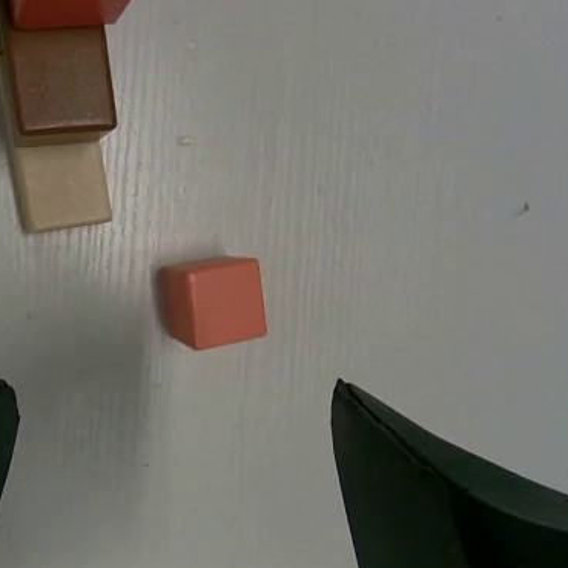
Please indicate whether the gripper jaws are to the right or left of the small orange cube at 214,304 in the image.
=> left
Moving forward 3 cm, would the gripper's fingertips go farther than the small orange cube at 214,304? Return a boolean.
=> false
